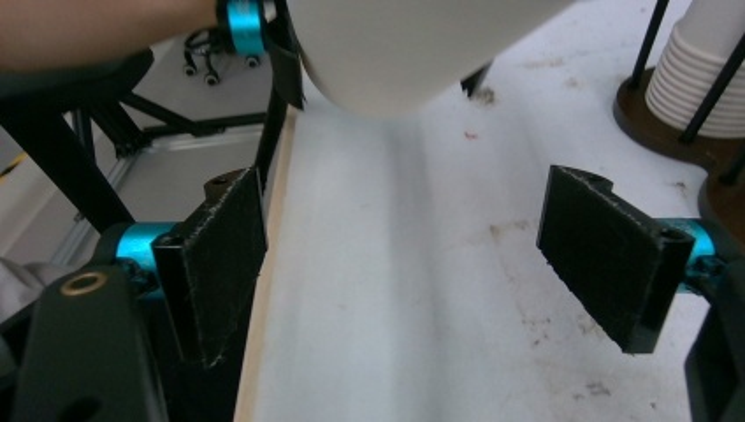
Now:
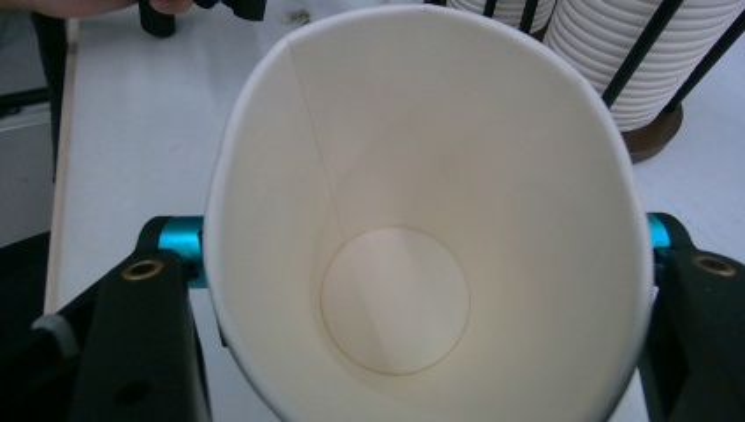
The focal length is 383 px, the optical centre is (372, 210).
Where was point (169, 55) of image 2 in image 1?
[367, 120]
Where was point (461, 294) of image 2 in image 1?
out of view
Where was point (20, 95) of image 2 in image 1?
[227, 119]
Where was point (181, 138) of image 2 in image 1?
[372, 198]
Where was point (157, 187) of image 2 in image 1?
[348, 240]
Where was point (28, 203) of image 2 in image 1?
hidden
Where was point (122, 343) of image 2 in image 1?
on the gripper
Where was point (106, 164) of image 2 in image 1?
[311, 212]
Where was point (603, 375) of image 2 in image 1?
out of view
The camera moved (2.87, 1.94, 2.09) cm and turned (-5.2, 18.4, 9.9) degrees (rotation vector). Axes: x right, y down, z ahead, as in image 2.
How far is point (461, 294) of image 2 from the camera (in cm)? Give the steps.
Same point in image 1: out of view, so can't triangulate
Estimated depth ≈ 12.4 cm
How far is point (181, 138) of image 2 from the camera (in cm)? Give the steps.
Same point in image 1: (372, 198)
Lens distortion: small
Corrected for the turn = (372, 198) rotated by (5.2, -18.4, -9.9) degrees = (239, 173)
Parallax in x = 239 - 181 = 58 px
Pixels from centre = 239 - 372 = -133 px
Depth = (focal length * move right - pixels from centre * move ahead) / parallax = (383 * 2.87 - (-133) * 2.09) / 58 = (1099.21 - (-277.97)) / 58 = 1377.18 / 58 = 23.7 cm
